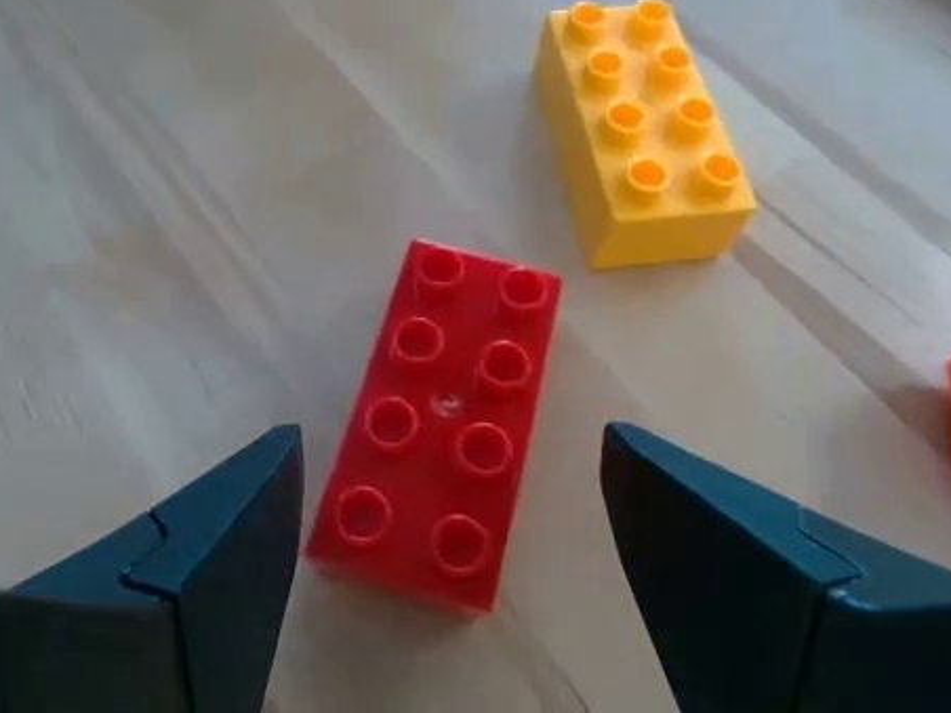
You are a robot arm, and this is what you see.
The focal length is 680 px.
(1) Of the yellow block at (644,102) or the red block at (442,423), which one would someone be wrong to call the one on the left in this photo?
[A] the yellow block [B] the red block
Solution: [A]
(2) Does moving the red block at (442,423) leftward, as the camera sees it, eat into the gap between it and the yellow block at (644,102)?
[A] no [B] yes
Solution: [A]
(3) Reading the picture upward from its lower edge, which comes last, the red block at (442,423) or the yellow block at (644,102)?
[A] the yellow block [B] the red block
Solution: [A]
